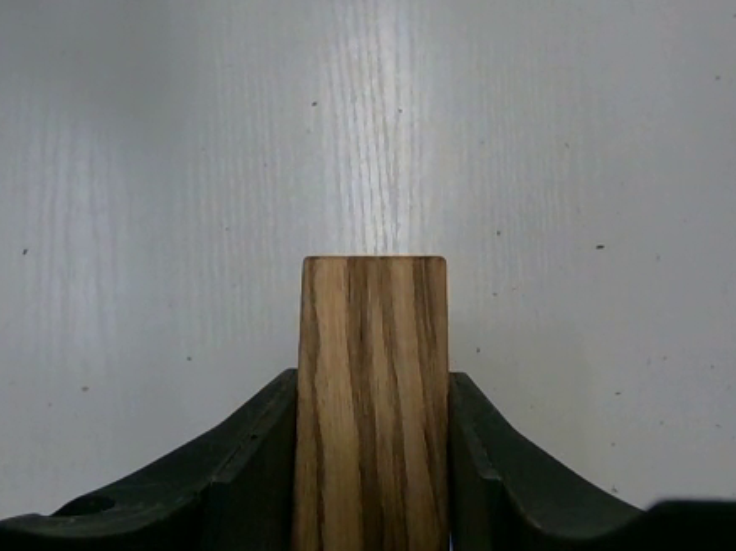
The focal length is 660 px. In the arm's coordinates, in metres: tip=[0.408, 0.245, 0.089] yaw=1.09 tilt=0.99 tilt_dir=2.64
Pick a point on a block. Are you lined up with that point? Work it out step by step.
Block: at (373, 383)
Where the gripper would land, going straight down: (374, 386)
Gap right in the image ≈ 0.000 m
Gap up in the image ≈ 0.001 m
Image right, in the arm's axes = (cos(yaw), sin(yaw)) = (cos(1.09), sin(1.09)) = (0.462, 0.887)
Image up, in the arm's axes = (-sin(yaw), cos(yaw)) = (-0.887, 0.462)
Move = gap right * image right + gap up * image up = 0.000 * (0.462, 0.887) + 0.001 * (-0.887, 0.462) = (-0.001, 0.000) m
Target = tip + move = (0.408, 0.245) + (-0.001, 0.000) = (0.407, 0.245) m
Distance to move = sqrt((-0.001)^2 + 0.000^2) = 0.001 m
Lined up (within 0.02 m)? 0.001 < 0.02, so yes
